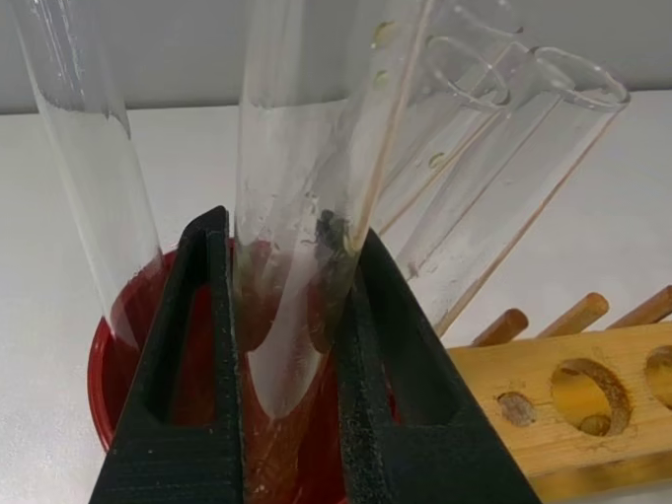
What depth would a depth sensor at the camera report for pixel x=146, y=60? Give it in cm. No need to be exact. Digits only. 30
What depth would a depth sensor at the camera report for pixel x=140, y=209? Give it in cm. No need to be exact. Digits only. 28
What depth would a depth sensor at the camera report for pixel x=37, y=369? Give it in cm. No need to be exact. Digits only. 23
What depth would a depth sensor at the camera report for the wooden tube rack at pixel x=661, y=383? Give it in cm. No need to be exact. Digits only. 20
What depth would a depth sensor at the camera report for pixel x=139, y=125? Give it in cm. No need to be exact. Digits only. 31
What depth would a depth sensor at the camera report for pixel x=231, y=460? Give it in cm. No need to be exact. Digits only. 8
Give the depth of pixel x=655, y=18 relative to the camera. Give it in cm. No need to be exact. Digits only. 39
Tell me how far into the scene pixel x=160, y=235 sits, measured from the camera. Give it in cm. No need to be exact. Digits only. 28
